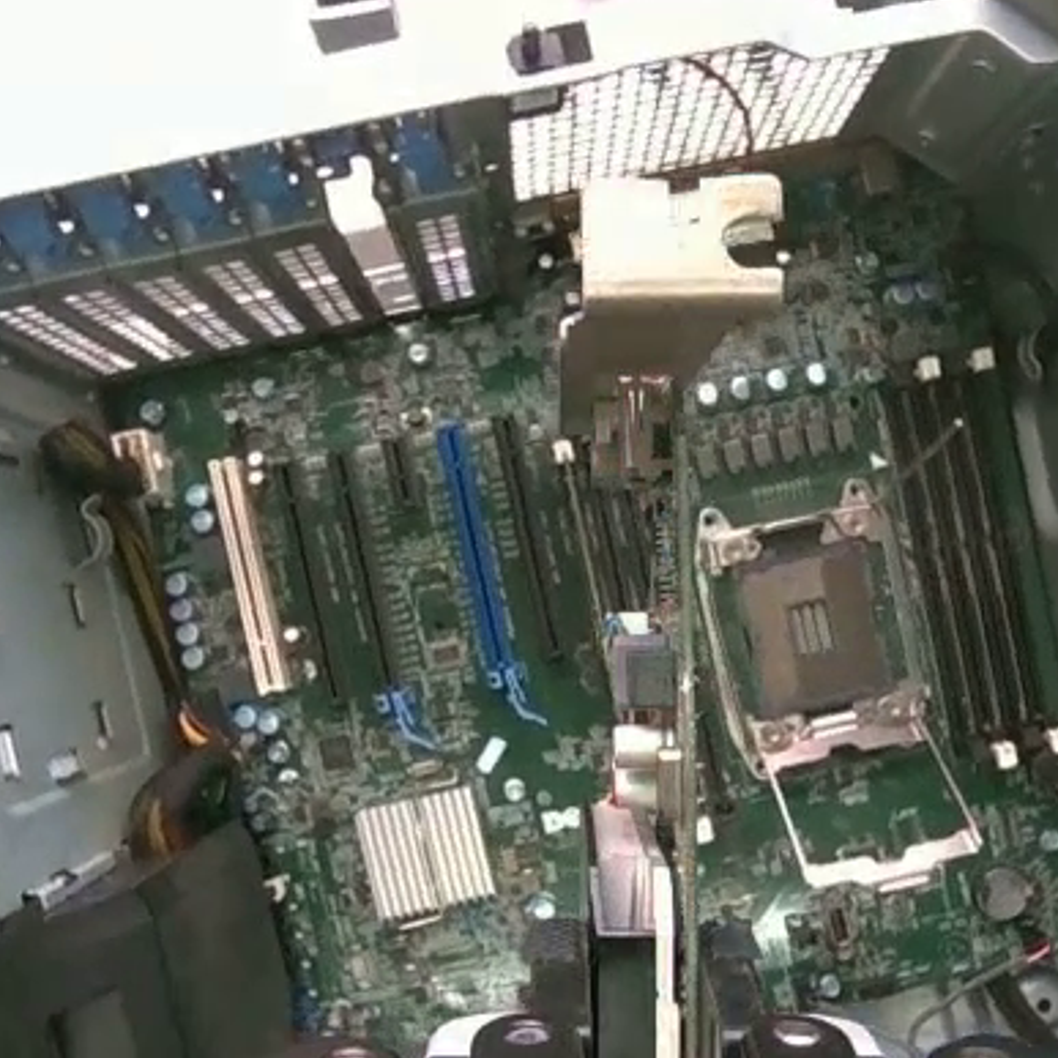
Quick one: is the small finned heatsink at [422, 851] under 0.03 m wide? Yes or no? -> no
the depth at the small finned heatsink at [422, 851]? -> about 392 mm
